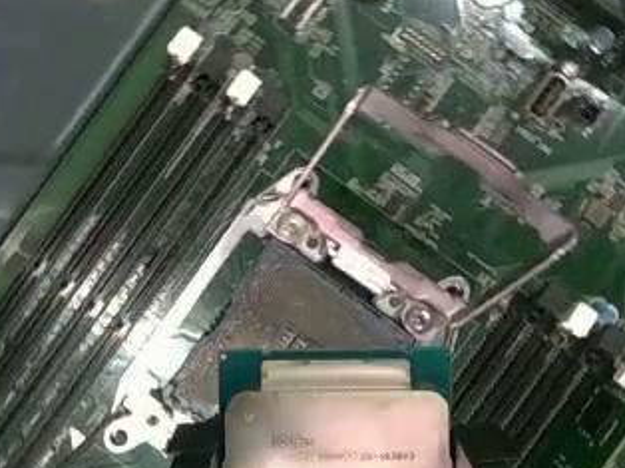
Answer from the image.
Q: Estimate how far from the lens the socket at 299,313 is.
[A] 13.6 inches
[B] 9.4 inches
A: [B] 9.4 inches
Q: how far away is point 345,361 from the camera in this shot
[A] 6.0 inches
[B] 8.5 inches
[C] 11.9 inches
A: [A] 6.0 inches
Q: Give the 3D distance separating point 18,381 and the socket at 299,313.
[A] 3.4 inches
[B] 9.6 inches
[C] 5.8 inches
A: [A] 3.4 inches
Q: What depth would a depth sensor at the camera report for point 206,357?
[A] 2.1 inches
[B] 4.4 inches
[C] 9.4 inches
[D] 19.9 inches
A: [C] 9.4 inches
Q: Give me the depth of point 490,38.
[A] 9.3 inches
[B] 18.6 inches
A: [A] 9.3 inches
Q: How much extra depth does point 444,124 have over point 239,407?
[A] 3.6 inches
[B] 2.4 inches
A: [A] 3.6 inches
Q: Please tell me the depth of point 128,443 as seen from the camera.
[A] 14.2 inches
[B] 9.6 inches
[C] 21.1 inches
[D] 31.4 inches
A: [B] 9.6 inches
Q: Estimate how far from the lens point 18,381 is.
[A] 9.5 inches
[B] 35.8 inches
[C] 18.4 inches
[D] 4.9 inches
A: [A] 9.5 inches
